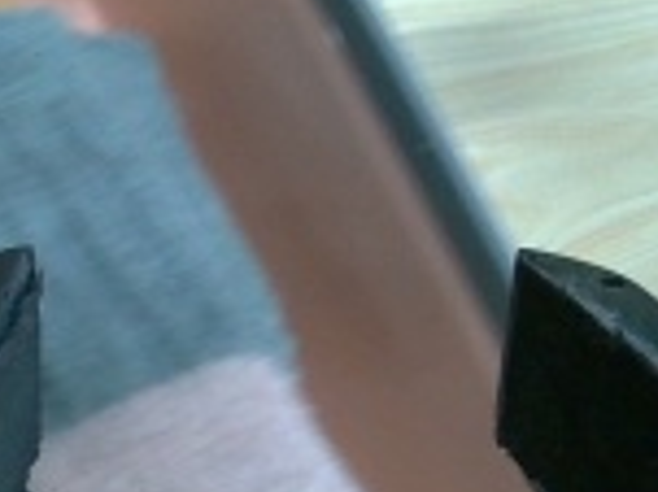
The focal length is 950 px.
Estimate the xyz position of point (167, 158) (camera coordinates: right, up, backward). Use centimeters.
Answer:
(-3.5, 1.8, -19.8)

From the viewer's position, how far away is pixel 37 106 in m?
0.189

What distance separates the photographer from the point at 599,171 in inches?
14.30

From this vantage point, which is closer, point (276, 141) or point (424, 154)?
point (424, 154)

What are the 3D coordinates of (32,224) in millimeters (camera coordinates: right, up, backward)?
(-54, 4, -167)

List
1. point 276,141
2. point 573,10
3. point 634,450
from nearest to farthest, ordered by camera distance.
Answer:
point 634,450
point 276,141
point 573,10

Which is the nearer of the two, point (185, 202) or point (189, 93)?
point (185, 202)

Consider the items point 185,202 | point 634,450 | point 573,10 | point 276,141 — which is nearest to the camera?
point 634,450

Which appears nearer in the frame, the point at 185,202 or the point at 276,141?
the point at 185,202

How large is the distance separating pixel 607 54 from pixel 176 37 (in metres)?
0.210

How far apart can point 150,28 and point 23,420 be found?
0.599 ft

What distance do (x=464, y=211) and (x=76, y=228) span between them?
7.7cm

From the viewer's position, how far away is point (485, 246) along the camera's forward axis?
0.193 metres

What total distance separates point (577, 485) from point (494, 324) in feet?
0.341

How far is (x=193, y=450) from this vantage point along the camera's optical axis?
0.148 meters

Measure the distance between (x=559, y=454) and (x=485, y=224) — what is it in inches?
4.10

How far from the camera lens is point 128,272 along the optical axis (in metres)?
0.165

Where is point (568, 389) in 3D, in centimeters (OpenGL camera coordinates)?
(2.2, -1.3, -9.2)

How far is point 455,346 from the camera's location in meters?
0.202

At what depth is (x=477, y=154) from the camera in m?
0.335

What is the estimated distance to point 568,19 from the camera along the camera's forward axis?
1.282ft

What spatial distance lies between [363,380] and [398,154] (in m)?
0.057

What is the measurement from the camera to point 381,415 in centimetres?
22.4
